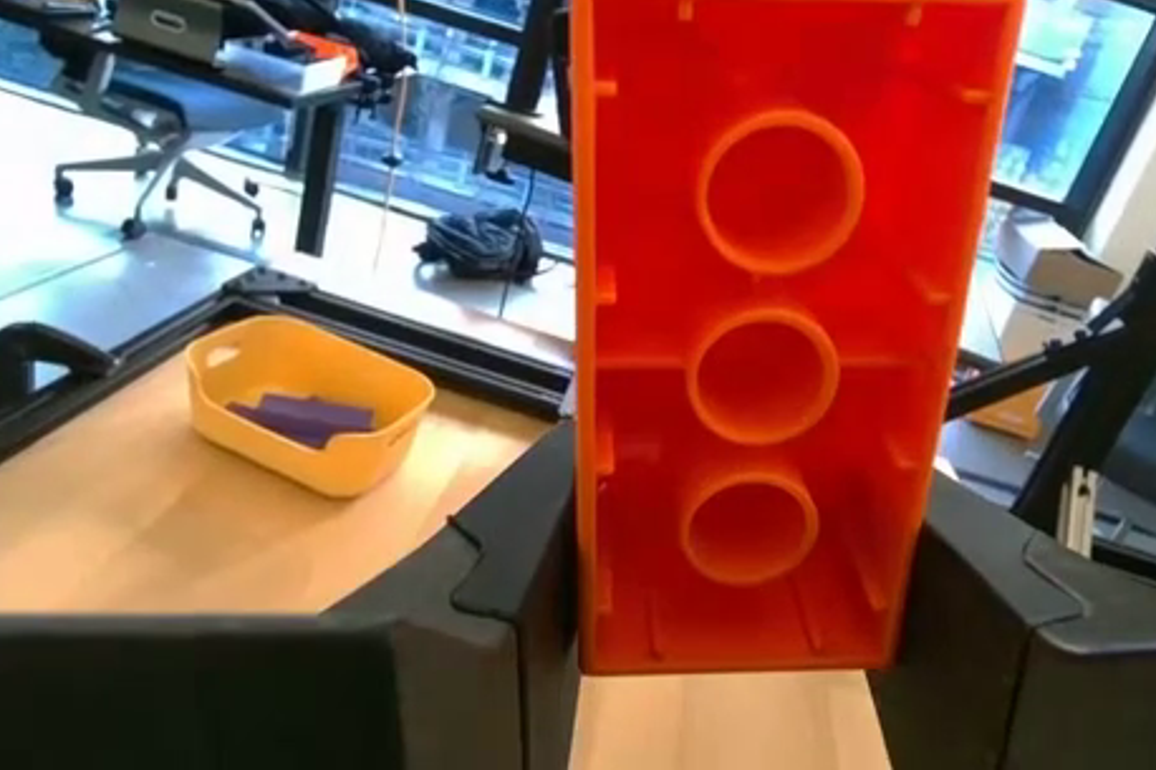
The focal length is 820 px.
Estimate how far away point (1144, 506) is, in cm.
194.8
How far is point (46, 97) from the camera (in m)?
3.363
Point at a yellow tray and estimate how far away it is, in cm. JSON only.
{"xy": [314, 402], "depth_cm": 58.6}
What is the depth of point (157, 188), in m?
2.949
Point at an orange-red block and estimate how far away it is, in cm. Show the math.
Pixel: (753, 291)
Opposite edges: (579, 320), (960, 320)
Span in pixels = 960 - 579 = 381 px
Real span ≈ 3.5 cm
Distance from the camera = focal length · real span / span in pixels = 820 · 3.5 / 381 = 7.5 cm
